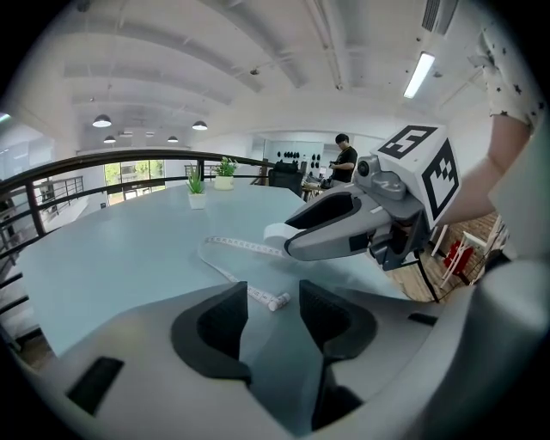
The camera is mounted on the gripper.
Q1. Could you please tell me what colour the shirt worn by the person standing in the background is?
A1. The person's shirt is black.

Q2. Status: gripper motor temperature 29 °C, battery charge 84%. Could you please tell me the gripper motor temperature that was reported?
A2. 29 °C

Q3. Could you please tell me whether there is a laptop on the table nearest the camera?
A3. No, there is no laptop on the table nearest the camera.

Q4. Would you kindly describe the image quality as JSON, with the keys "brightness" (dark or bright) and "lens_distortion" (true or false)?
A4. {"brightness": "bright", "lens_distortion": true}

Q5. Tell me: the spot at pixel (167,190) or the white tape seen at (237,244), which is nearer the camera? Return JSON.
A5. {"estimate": "white tape seen at (237,244)"}

